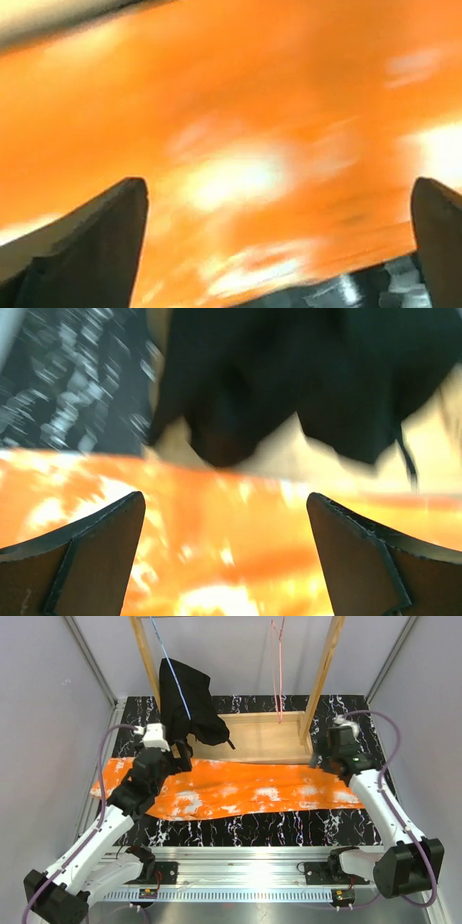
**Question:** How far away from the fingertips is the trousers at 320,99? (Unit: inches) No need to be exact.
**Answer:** 6 inches.

